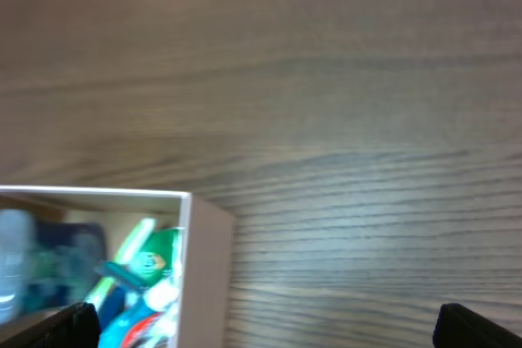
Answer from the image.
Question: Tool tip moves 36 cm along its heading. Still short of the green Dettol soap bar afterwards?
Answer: nope

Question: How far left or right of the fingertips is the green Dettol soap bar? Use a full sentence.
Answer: To be in line with the green Dettol soap bar, the fingertips should slide 9.4 cm to the left.

